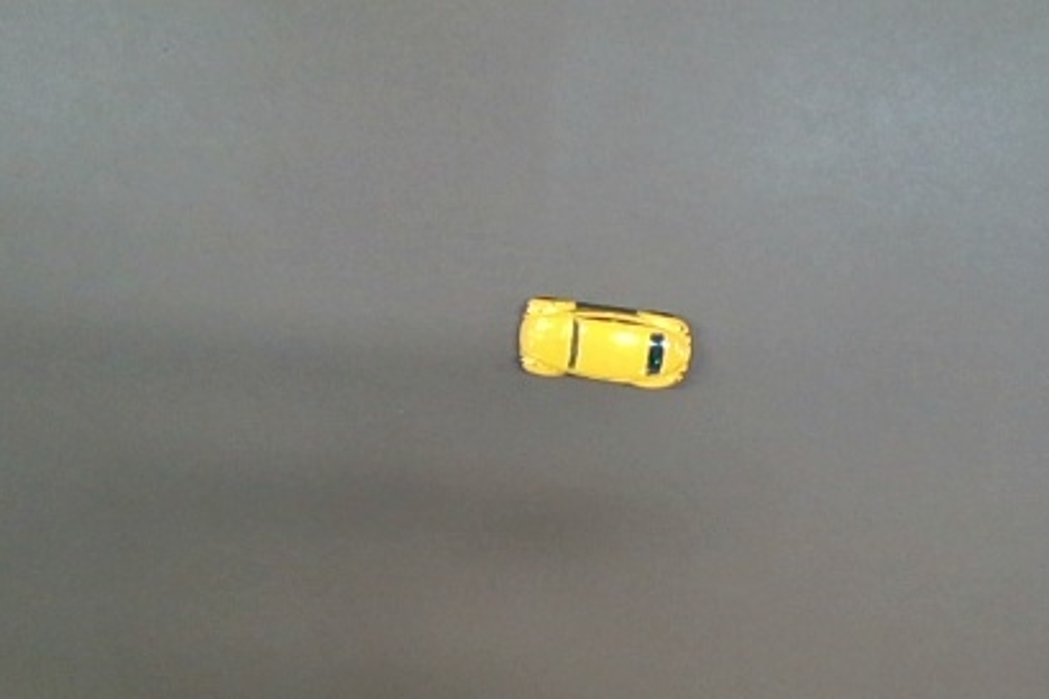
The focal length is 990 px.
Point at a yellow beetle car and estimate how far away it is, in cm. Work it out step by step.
Location: (566, 339)
Endpoints: (519, 333), (692, 355)
Apparent size = sqrt((692 - 519)^2 + (355 - 333)^2) = 174 px
Actual size: about 10.8 cm
Distance = focal length * actual size / apparent size = 990 * 10.8 / 174 = 61.4 cm
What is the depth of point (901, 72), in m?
0.594
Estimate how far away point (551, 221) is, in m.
0.625
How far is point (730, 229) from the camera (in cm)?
62.0
